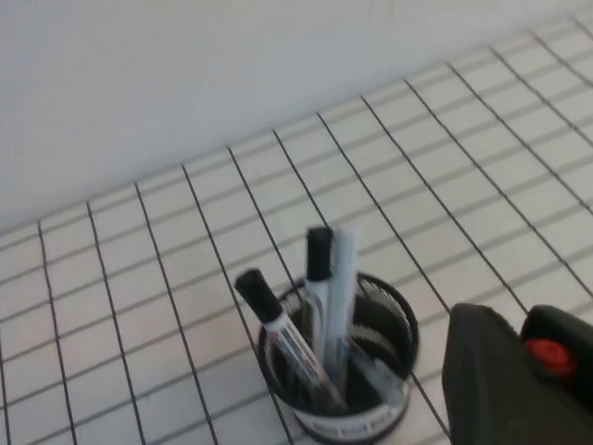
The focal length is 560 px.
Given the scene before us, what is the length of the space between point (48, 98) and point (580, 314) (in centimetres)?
43.6

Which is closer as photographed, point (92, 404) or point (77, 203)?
point (92, 404)

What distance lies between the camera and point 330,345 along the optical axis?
1.069 ft

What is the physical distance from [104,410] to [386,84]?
406 millimetres

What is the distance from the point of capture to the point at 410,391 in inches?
15.44

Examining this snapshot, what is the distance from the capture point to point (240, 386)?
0.417 meters

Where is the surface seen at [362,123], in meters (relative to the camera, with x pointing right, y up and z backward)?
(0.072, 0.106, -0.562)

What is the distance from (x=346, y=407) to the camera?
1.056 ft

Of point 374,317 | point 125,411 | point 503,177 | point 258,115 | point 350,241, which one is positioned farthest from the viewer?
point 258,115

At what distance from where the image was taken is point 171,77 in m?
0.479

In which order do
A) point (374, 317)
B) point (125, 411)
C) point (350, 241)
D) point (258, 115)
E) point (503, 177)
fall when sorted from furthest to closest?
point (258, 115) > point (503, 177) > point (125, 411) > point (374, 317) > point (350, 241)

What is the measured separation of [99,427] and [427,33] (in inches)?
17.83

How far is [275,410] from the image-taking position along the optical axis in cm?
40.1

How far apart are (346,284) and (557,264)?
0.213 m

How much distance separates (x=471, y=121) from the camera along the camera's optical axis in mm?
539

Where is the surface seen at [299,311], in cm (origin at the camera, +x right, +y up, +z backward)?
(0.5, -4.9, -33.4)

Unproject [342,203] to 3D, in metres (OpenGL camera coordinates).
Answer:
(0.047, 0.024, -0.505)

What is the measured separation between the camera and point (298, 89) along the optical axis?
1.780 feet

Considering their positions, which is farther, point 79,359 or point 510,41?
point 510,41

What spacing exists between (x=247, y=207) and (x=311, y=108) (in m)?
0.128

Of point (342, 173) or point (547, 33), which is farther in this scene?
point (547, 33)

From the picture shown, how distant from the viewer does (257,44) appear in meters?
0.485
